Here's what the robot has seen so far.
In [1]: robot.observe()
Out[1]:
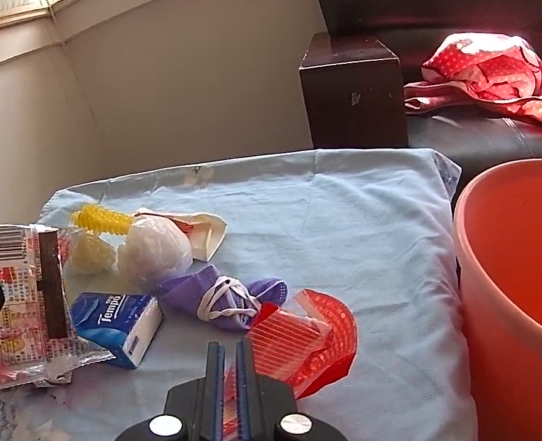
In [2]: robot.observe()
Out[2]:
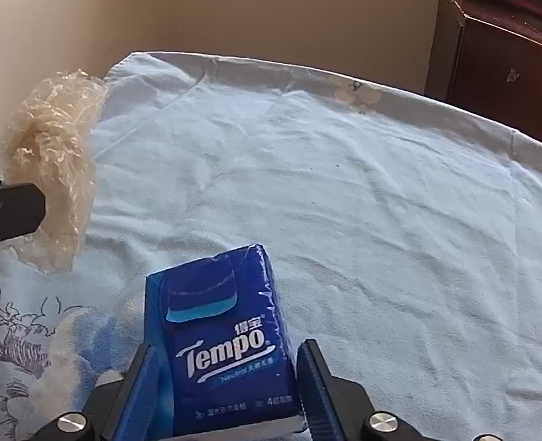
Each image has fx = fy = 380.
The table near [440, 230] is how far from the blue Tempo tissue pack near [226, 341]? My estimate is 15 centimetres.
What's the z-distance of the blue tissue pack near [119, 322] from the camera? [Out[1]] It's 24 centimetres away.
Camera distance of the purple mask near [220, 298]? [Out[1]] Close to 25 centimetres.
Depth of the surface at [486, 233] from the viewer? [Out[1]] Around 27 centimetres.
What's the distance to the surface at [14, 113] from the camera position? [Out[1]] Roughly 103 centimetres from the viewpoint.
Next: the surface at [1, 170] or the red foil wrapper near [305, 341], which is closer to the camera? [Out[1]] Going with the red foil wrapper near [305, 341].
